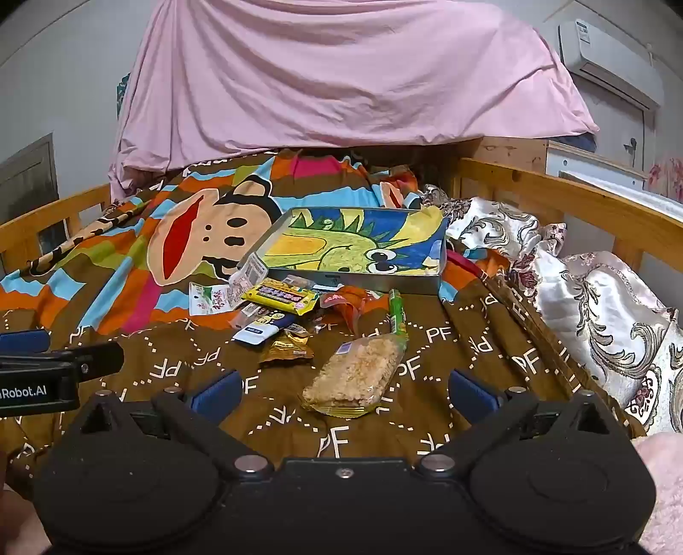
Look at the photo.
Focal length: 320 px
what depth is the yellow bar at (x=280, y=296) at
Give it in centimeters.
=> Roughly 42.2cm
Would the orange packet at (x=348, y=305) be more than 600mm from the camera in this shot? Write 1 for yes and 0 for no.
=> 0
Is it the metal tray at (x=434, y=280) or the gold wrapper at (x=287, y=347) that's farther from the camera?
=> The metal tray
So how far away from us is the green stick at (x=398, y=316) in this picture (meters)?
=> Roughly 0.397m
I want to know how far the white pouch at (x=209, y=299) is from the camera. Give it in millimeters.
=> Roughly 493mm
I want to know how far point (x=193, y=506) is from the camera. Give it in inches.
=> Roughly 1.6in
